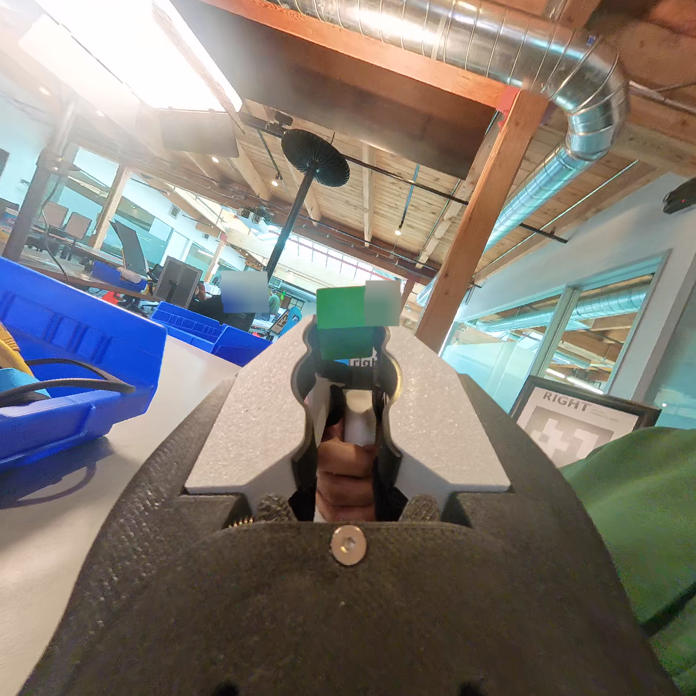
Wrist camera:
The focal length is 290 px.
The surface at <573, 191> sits 10.3 ft from the camera.
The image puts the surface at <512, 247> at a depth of 15.1 ft.
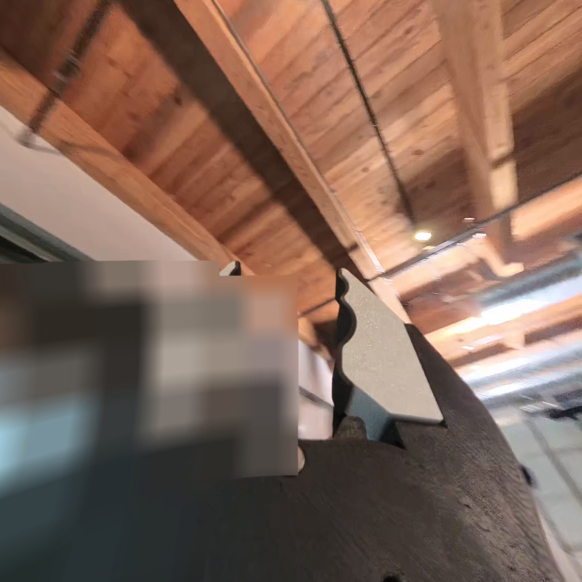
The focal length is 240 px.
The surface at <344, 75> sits 5.8 ft from the camera.
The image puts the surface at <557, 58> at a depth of 5.8 ft.
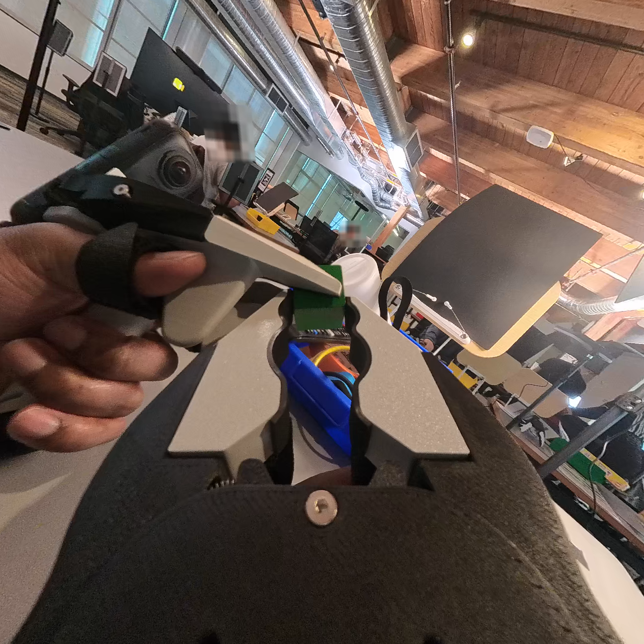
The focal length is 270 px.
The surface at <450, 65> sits 8.3 ft from the camera.
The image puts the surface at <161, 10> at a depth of 14.8 ft.
